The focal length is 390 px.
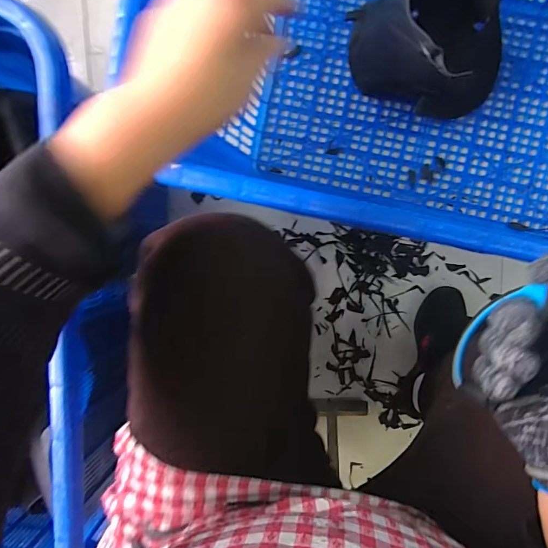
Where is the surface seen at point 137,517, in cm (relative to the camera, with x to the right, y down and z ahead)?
(-11.8, 21.5, 35.6)

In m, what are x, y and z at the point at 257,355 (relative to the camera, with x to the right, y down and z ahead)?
(-0.013, 0.077, 0.369)

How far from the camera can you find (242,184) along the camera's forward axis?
1.314 ft

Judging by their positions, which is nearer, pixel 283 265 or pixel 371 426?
pixel 283 265

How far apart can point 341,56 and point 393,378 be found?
634 mm

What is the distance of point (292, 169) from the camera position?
2.531 ft

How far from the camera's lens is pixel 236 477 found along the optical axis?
339 millimetres

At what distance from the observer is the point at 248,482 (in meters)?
0.338

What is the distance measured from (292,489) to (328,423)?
45.6 cm

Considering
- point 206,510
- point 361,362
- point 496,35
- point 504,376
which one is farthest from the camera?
point 361,362

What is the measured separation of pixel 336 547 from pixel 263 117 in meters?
0.712

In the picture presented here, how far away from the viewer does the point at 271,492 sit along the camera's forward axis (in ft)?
1.101

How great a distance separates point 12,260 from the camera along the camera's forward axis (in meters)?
0.238

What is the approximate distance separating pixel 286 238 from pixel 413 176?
0.904 feet

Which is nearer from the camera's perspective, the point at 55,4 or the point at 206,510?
the point at 206,510

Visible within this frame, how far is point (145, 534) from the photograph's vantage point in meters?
0.354

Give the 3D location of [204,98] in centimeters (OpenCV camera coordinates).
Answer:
(-4.3, -11.3, 26.4)

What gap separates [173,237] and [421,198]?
1.817 ft

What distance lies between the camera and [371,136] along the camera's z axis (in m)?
0.736

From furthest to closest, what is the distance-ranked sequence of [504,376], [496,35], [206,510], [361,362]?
[361,362] → [496,35] → [206,510] → [504,376]

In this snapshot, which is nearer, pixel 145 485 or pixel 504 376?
pixel 504 376

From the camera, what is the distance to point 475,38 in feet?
1.942

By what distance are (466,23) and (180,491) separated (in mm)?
734
